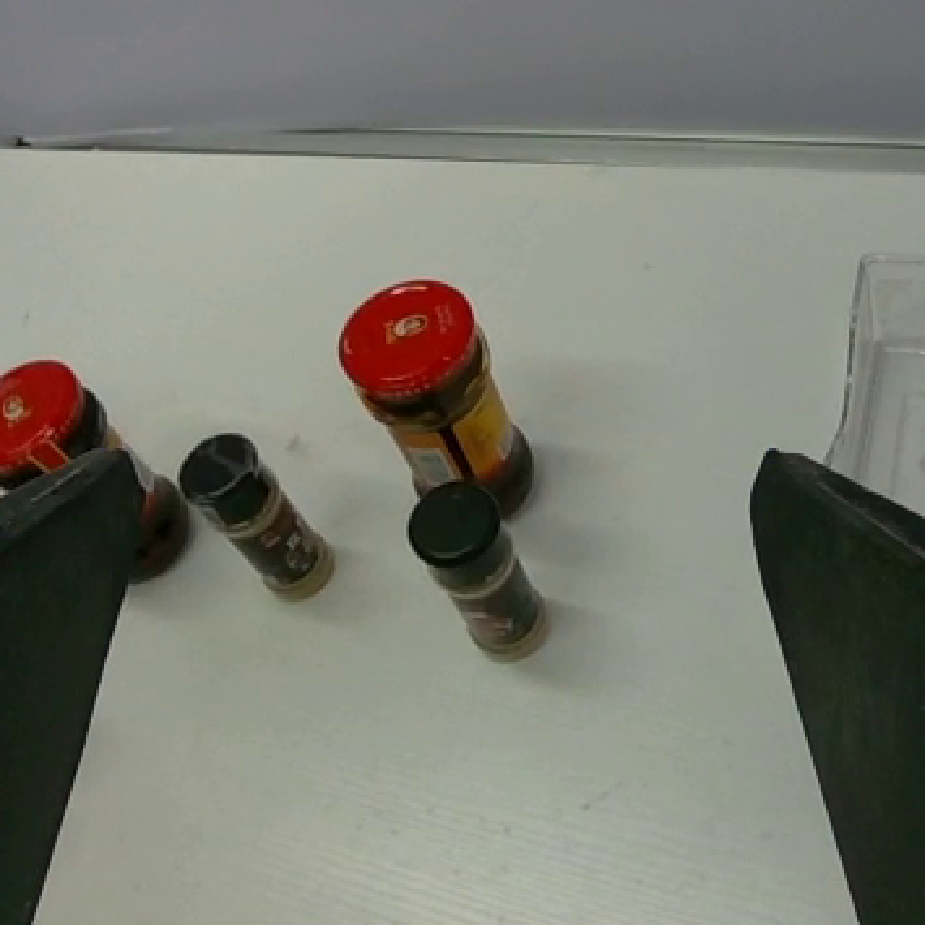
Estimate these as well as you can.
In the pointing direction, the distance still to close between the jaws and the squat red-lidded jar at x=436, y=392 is 19.8 cm.
